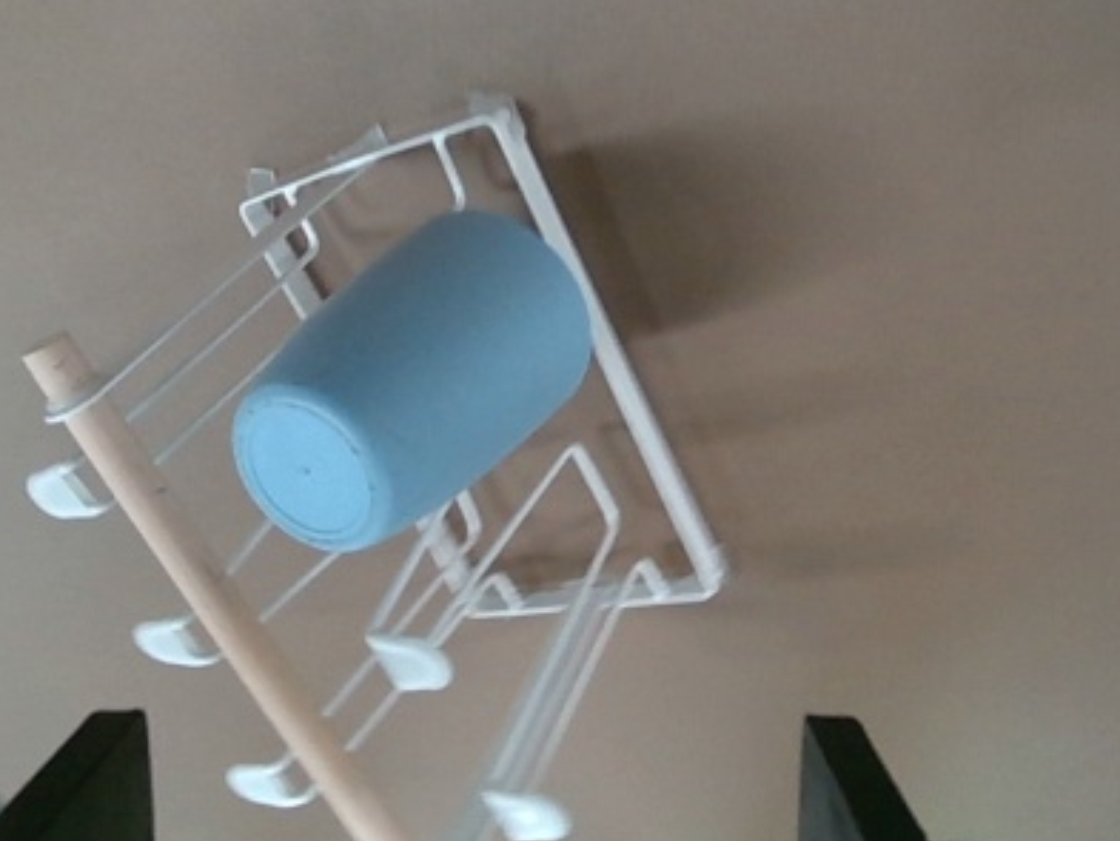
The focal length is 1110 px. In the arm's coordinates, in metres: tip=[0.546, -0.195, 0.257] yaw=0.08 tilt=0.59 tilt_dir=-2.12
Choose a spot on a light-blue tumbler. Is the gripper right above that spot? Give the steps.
Light-blue tumbler: pixel (426, 372)
Going straight down, the gripper lands at: (799, 162)
Offset right in the picture: about -0.074 m
Offset up in the picture: about -0.020 m
Picture right, in the arm's axes = (cos(yaw), sin(yaw)) = (cos(0.08), sin(0.08)) = (0.997, 0.080)
Picture up, in the arm's axes = (-sin(yaw), cos(yaw)) = (-0.080, 0.997)
Move = offset right * picture right + offset up * picture up = -0.074 * (0.997, 0.080) + (-0.020) * (-0.080, 0.997) = (-0.072, -0.026) m
Target = tip + move = (0.546, -0.195) + (-0.072, -0.026) = (0.474, -0.221) m
Length of the move = sqrt((-0.072)^2 + (-0.026)^2) = 0.077 m
Lined up (within 0.02 m)? 0.077 >= 0.02, so no
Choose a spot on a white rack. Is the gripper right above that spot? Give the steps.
White rack: pixel (457, 577)
Going straight down, the gripper lands at: (799, 162)
Offset right in the picture: about -0.141 m
Offset up in the picture: about -0.233 m
Picture right, in the arm's axes = (cos(yaw), sin(yaw)) = (cos(0.08), sin(0.08)) = (0.997, 0.080)
Picture up, in the arm's axes = (-sin(yaw), cos(yaw)) = (-0.080, 0.997)
Move = offset right * picture right + offset up * picture up = -0.141 * (0.997, 0.080) + (-0.233) * (-0.080, 0.997) = (-0.122, -0.244) m
Target = tip + move = (0.546, -0.195) + (-0.122, -0.244) = (0.424, -0.439) m
Length of the move = sqrt((-0.122)^2 + (-0.244)^2) = 0.273 m
Lined up (within 0.02 m)? 0.273 >= 0.02, so no
